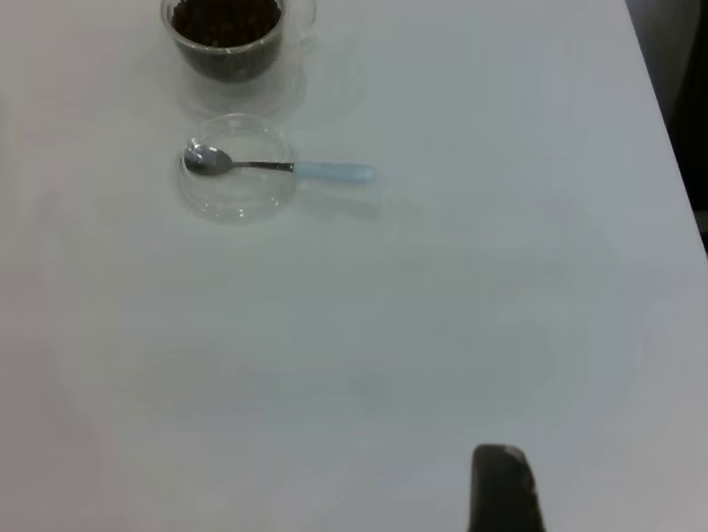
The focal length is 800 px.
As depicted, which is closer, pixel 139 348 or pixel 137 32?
pixel 139 348

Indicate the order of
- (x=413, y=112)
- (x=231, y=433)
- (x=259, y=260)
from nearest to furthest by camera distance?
(x=231, y=433), (x=259, y=260), (x=413, y=112)

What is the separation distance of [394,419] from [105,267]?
0.702ft

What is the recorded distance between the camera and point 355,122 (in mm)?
601

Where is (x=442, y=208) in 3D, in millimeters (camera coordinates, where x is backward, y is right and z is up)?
(-562, 61, 40)

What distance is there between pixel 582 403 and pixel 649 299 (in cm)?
9.1

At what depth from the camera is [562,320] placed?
51.7 centimetres

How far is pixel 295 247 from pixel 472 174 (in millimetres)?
140

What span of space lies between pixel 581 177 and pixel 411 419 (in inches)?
8.82

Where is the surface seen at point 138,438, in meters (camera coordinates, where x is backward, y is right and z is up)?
(-0.472, -0.125, -0.100)

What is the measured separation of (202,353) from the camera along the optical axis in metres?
0.50

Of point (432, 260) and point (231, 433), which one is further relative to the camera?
point (432, 260)

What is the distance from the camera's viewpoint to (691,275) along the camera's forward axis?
0.54 meters

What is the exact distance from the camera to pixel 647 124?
23.82 inches

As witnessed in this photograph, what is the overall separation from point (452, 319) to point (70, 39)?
37.4 centimetres

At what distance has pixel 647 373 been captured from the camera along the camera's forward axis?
498 mm

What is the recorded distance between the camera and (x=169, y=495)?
17.93 inches

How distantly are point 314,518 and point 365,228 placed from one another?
19.8 centimetres

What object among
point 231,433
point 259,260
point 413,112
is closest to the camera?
point 231,433

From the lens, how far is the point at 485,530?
98 mm

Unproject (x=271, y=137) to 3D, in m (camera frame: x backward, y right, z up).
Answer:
(-0.593, -0.060, 0.094)

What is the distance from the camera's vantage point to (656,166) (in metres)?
0.58

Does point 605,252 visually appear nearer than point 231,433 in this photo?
No
